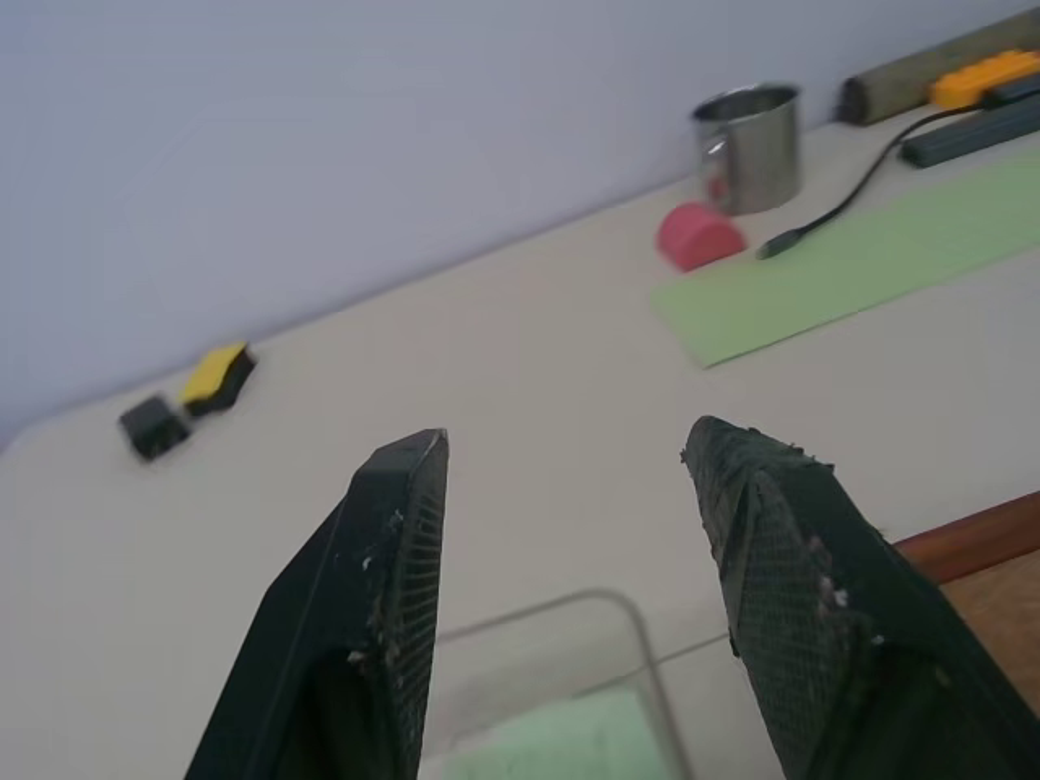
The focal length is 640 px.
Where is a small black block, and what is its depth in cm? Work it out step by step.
Location: (153, 428)
Edge pixels: (128, 443), (176, 413)
Size in pixels = √((176 − 128)² + (443 − 413)²) = 57 px
Real size ≈ 4.1 cm
Distance from the camera = focal length × real size / size in pixels = 640 × 4.1 / 57 = 46.0 cm
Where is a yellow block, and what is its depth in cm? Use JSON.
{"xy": [216, 376], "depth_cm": 53.3}
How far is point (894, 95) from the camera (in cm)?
55.3
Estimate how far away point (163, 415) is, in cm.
49.3
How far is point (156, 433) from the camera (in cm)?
48.7
